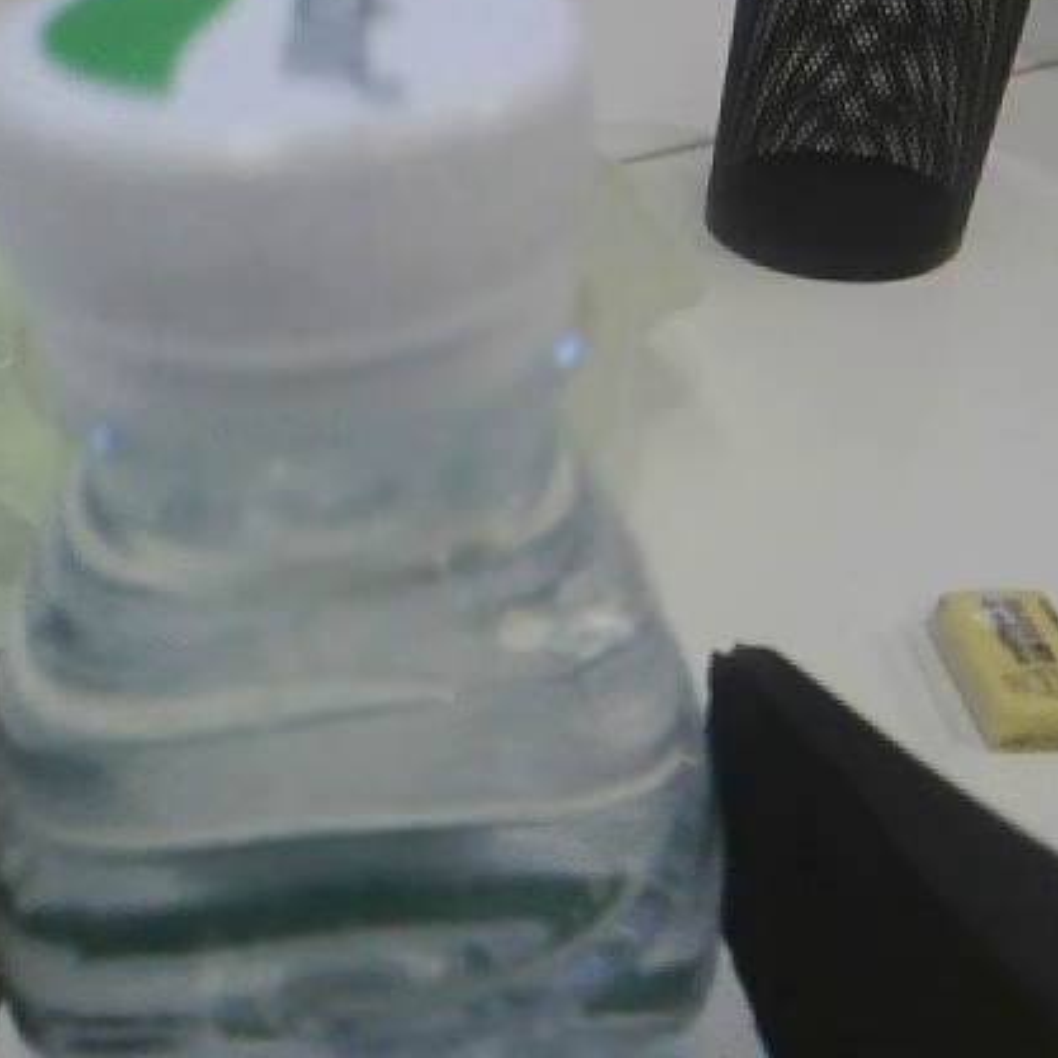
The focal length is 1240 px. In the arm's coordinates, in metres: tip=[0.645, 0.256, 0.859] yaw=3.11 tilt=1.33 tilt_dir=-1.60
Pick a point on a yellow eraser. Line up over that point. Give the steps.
Yellow eraser: at (1023, 668)
Where the gripper would land: below the picture
Error right in the picture ≈ 0.124 m
Error up in the picture ≈ 0.089 m
Picture right, in the arm's axes = (cos(yaw), sin(yaw)) = (cos(3.11), sin(3.11)) = (-1.000, 0.032)
Picture up, in the arm's axes = (-sin(yaw), cos(yaw)) = (-0.032, -1.000)
Move = error right × picture right + error up × picture up = 0.124 × (-1.000, 0.032) + 0.089 × (-0.032, -1.000) = (-0.127, -0.085) m
Target = tip + move = (0.645, 0.256) + (-0.127, -0.085) = (0.518, 0.171) m
Length of the move = √((-0.127)² + (-0.085)²) = 0.153 m
Lined up before the move (within 0.02 m)? 0.153 ≥ 0.02, so no
